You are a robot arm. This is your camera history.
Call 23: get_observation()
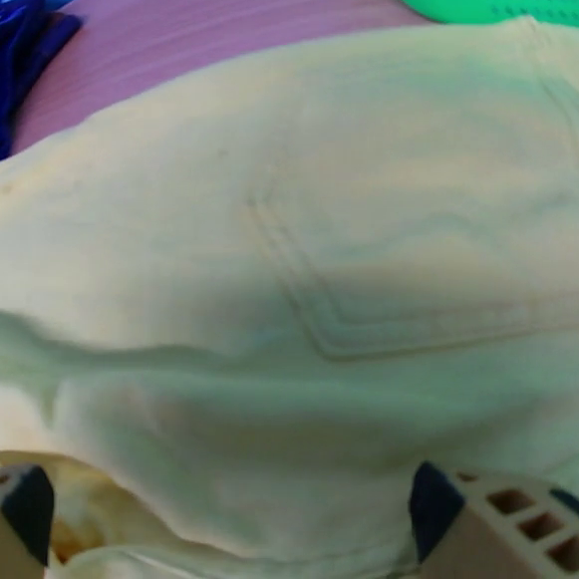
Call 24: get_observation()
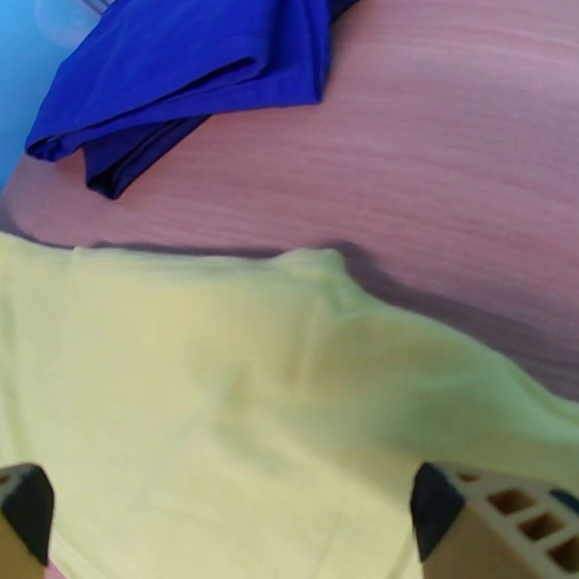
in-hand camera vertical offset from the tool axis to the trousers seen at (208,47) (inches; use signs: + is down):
-4.4
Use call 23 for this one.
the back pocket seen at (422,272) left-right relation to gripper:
right
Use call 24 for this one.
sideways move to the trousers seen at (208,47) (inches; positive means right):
-0.7
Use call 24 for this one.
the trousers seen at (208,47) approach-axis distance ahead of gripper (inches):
8.9
